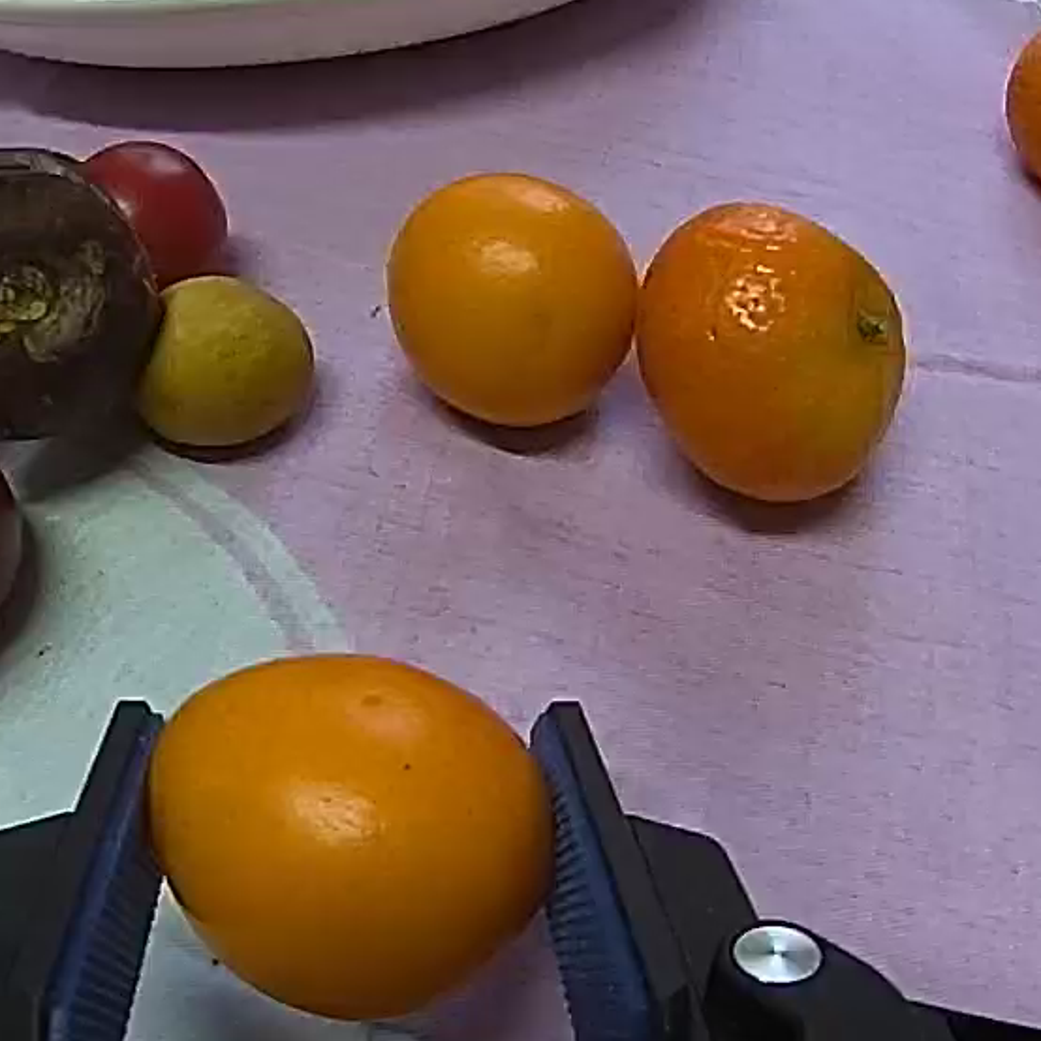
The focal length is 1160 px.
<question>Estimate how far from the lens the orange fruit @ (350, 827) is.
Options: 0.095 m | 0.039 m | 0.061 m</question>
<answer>0.095 m</answer>
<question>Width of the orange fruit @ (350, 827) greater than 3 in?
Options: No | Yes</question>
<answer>No</answer>
